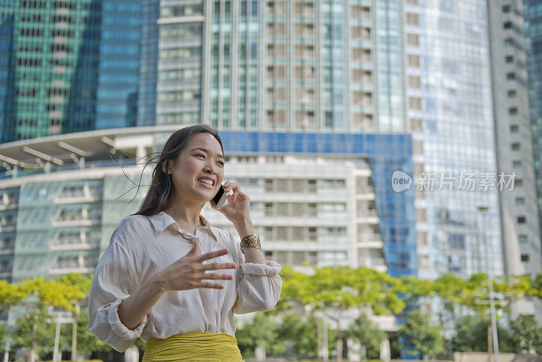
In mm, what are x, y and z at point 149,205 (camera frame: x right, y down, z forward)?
(-406, 83, 1961)

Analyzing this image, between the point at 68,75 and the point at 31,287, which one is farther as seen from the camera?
the point at 68,75

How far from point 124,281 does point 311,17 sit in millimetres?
42728

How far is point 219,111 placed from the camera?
41.5 meters

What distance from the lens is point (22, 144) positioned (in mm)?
32312

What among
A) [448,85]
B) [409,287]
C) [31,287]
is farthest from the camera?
[448,85]

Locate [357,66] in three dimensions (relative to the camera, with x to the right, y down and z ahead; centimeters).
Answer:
(615, -817, 4181)

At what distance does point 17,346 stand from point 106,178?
13998mm

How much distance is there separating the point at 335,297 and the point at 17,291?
12373 millimetres

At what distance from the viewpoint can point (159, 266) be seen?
5.91ft

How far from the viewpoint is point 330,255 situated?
37.4 metres

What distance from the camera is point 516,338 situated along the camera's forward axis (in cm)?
2242

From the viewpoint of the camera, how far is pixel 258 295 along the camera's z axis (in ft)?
6.40

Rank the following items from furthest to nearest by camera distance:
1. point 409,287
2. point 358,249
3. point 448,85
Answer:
point 448,85 > point 358,249 > point 409,287

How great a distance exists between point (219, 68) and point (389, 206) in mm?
15521

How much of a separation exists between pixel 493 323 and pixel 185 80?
2817cm

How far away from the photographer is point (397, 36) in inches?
1688

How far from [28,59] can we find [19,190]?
15857 millimetres

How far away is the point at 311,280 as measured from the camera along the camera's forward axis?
24953 mm

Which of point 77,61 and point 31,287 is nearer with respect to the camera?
point 31,287

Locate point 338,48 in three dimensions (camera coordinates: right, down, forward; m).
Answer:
(4.83, -9.49, 42.09)

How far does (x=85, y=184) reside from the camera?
37.3 metres
